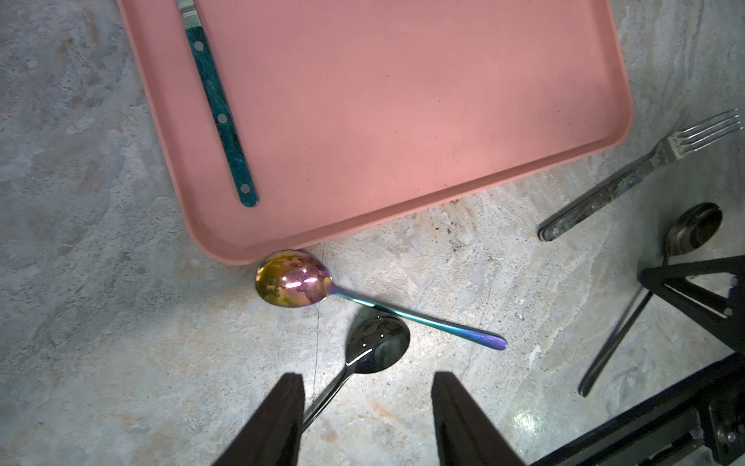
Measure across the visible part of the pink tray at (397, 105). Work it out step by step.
Real span ≈ 38.9 cm
Opposite edges: (158, 132), (626, 132)
Span in the image = 626 - 158 = 468 px
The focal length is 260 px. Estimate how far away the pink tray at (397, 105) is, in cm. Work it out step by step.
Distance = focal length * real span / span in the image = 260 * 38.9 / 468 = 21.6 cm
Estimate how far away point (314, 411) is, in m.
0.20
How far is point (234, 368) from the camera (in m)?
0.19
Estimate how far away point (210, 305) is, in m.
0.18
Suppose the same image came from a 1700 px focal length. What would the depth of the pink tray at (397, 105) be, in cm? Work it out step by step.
Distance = focal length * real span / span in the image = 1700 * 38.9 / 468 = 141.3 cm
